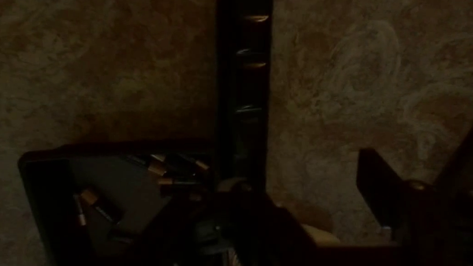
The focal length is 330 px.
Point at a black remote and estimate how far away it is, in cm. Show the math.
Position in the image: (246, 82)
Endpoints: (217, 78), (269, 79)
Size in the image = sqrt((269 - 217)**2 + (79 - 78)**2) = 52 px
Actual size ~ 4.4 cm
Depth = focal length * actual size / size in the image = 330 * 4.4 / 52 = 27.9 cm
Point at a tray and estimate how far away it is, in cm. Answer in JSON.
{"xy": [52, 200], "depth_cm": 31.7}
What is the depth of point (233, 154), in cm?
29.6
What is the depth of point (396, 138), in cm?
34.3
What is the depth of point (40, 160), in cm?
28.4
